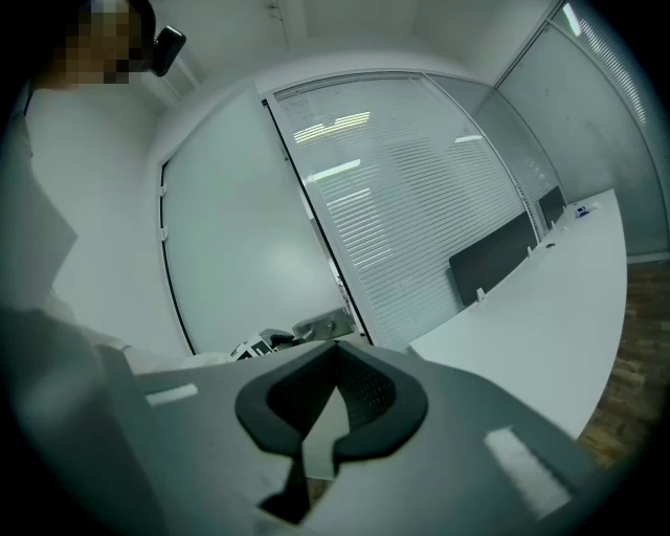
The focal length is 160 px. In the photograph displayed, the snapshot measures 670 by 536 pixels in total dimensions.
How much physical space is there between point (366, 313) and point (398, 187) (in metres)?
0.546

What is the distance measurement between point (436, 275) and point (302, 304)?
0.568m

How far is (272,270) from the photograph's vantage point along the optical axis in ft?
2.017

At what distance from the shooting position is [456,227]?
2.033ft

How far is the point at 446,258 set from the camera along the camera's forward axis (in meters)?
0.613

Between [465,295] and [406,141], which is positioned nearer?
[465,295]

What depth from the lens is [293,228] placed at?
625 millimetres

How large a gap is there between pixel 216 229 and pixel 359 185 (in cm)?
67.9

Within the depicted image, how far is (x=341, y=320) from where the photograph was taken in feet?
1.321

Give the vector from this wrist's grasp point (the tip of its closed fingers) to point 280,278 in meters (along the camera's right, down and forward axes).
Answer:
(-0.223, 0.010, 0.506)

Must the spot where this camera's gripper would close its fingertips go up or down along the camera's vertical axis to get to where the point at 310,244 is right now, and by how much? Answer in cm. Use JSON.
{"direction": "up", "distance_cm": 12.8}

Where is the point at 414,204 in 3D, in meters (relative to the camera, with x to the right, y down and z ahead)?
(0.333, -0.255, 0.627)

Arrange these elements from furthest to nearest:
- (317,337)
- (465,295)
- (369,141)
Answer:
(369,141) > (465,295) > (317,337)

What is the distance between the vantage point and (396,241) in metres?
0.618

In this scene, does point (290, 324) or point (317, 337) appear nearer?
point (317, 337)

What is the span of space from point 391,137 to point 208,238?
1010 mm

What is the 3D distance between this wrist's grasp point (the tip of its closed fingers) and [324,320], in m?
0.324

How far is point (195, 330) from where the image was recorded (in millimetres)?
591

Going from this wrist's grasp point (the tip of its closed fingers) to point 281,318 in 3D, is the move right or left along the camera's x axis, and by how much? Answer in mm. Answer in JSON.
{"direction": "left", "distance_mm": 221}

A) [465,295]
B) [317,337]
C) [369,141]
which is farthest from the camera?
[369,141]

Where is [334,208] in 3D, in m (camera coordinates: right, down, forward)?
(-0.011, -0.221, 0.624)

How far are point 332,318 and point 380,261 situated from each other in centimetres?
31.7

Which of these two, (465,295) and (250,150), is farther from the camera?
(250,150)

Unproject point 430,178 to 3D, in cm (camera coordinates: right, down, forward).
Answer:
(44.2, -40.2, 63.5)

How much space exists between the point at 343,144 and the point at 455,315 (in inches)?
35.76

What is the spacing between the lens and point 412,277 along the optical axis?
0.609 m

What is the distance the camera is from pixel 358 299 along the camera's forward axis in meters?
0.584
